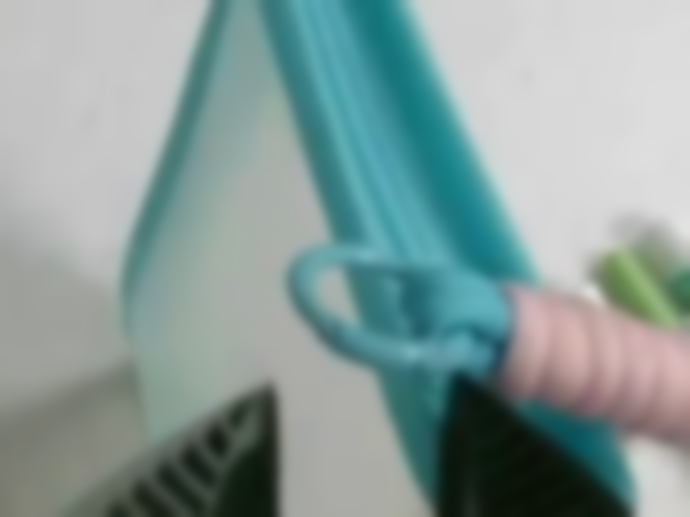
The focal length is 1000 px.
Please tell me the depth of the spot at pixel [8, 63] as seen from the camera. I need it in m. 0.352 m.
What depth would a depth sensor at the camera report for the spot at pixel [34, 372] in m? 0.313 m.
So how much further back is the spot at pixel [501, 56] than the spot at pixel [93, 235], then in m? 0.059 m.
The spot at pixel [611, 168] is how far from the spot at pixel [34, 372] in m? 0.221 m.
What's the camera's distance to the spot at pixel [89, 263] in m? 0.329 m.
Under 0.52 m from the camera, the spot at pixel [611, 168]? Yes.
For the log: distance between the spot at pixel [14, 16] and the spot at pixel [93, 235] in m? 0.093 m.
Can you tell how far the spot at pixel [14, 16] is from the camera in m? 0.360 m.
